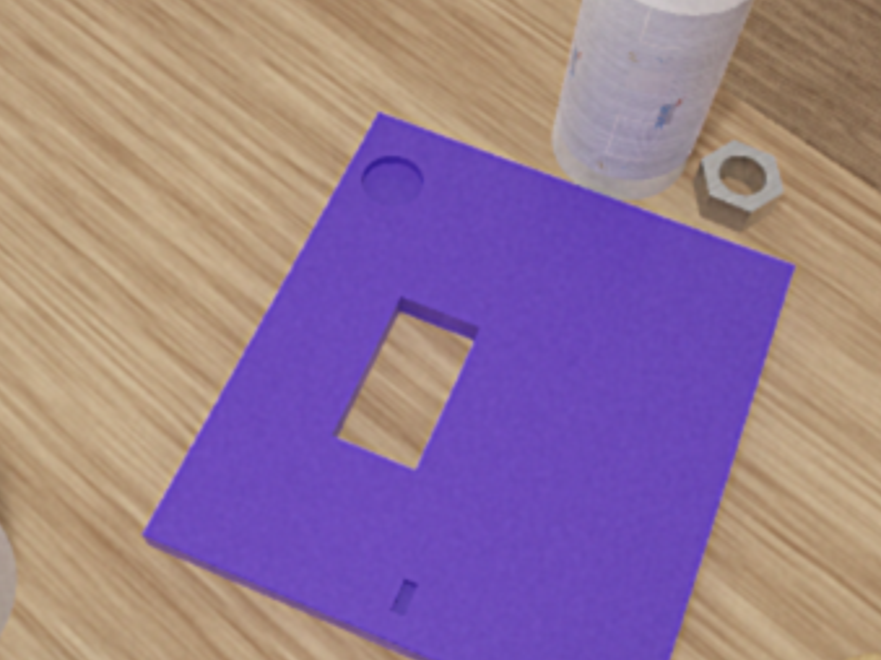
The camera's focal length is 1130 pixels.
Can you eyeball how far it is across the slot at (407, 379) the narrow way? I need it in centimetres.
Around 3 cm
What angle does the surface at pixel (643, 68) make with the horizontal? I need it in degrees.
Around 90 degrees
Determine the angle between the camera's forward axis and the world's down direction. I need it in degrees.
Around 28 degrees
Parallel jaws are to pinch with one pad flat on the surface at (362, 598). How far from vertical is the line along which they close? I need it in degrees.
Around 0 degrees
